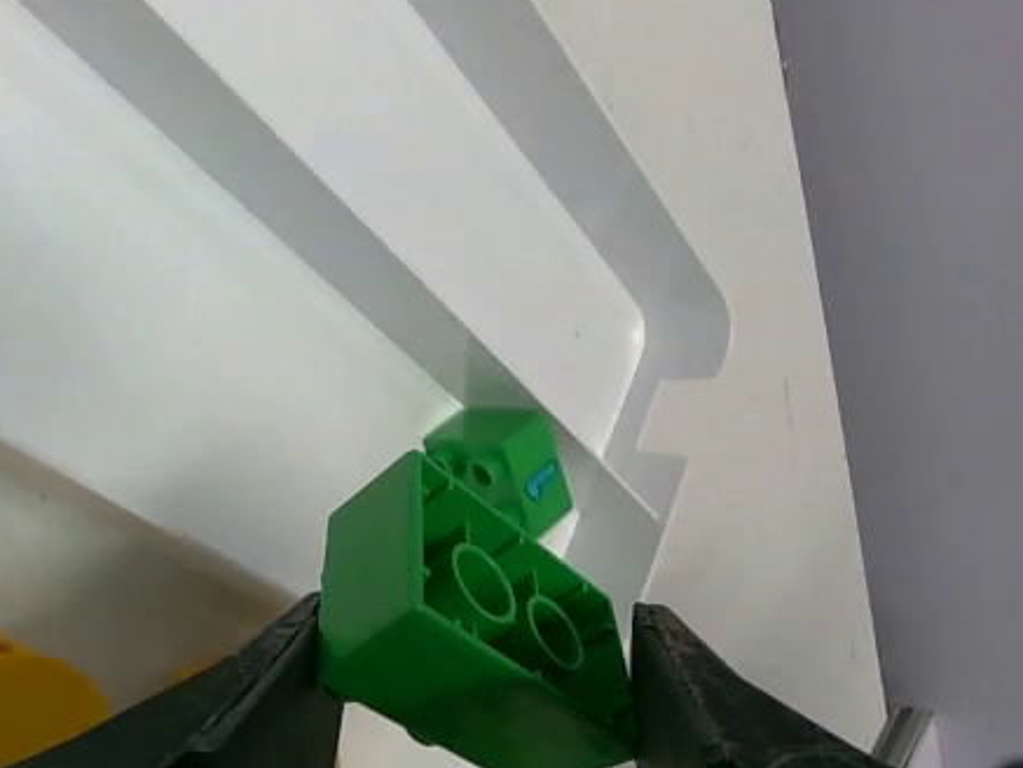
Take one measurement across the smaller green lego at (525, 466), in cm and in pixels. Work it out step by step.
Actual size ≈ 4.2 cm
Endpoints: (457, 415), (573, 503)
Size in pixels = √((573 − 457)² + (503 − 415)²) = 146 px
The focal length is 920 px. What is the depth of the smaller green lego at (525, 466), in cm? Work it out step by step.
Depth = focal length × actual size ÷ size in pixels = 920 × 4.2 ÷ 146 = 26.5 cm
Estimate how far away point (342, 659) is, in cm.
12.2
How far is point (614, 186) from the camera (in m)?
0.284
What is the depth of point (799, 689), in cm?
48.1
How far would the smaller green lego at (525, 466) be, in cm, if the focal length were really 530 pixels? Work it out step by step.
Depth = focal length × actual size ÷ size in pixels = 530 × 4.2 ÷ 146 = 15.2 cm
